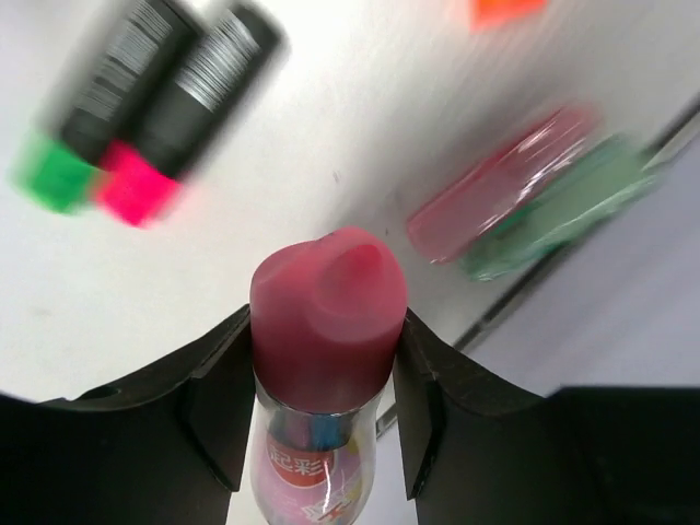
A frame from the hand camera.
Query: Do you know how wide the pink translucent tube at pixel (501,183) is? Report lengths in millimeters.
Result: 24 mm
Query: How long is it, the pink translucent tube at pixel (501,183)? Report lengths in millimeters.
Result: 90 mm
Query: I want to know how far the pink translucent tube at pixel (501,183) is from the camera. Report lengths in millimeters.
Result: 179 mm
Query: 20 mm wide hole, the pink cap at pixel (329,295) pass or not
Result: no
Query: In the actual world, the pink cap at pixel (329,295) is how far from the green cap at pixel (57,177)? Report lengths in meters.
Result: 0.154 m
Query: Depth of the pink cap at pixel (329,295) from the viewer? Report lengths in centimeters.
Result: 10.5 cm
